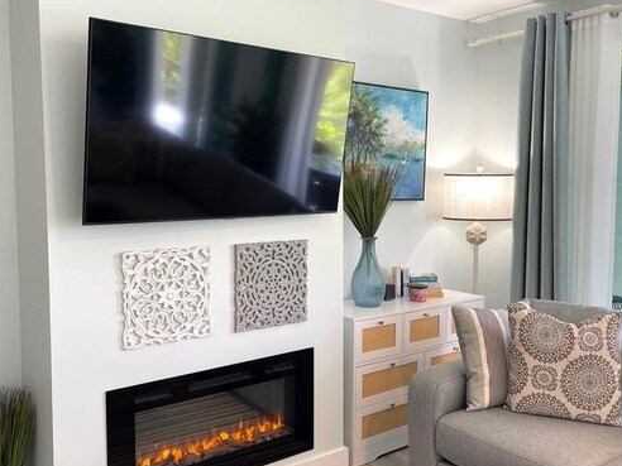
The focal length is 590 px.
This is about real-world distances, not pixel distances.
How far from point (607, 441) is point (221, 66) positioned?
2045 mm

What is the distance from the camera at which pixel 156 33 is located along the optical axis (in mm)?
2084

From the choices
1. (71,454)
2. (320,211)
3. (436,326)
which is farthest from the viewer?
(436,326)

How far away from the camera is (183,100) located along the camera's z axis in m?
2.20

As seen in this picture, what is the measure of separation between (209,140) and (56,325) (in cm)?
89

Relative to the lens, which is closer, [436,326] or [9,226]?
[9,226]

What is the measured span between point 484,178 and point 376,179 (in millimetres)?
798

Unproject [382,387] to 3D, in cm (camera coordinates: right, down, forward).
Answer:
(38, 82, 317)

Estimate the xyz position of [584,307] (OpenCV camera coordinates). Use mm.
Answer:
(1229, 334, 2687)

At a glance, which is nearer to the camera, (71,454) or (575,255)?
(71,454)

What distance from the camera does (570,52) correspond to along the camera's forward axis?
3457 millimetres

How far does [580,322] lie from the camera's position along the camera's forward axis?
2.53 metres

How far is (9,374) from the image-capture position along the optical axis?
2409 mm

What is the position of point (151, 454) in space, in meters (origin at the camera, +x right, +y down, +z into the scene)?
(-0.67, 0.93, 2.47)

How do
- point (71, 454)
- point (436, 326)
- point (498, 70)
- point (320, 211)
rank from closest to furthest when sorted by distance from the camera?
point (71, 454) → point (320, 211) → point (436, 326) → point (498, 70)

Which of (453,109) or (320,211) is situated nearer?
(320,211)

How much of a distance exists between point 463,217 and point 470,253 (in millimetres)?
553

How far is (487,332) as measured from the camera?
2623mm

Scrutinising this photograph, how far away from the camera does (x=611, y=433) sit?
7.60 feet

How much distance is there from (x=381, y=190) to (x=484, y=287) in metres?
1.40

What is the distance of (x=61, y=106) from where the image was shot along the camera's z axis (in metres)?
2.09

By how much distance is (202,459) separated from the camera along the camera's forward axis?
259 cm

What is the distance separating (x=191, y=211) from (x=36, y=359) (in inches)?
32.8
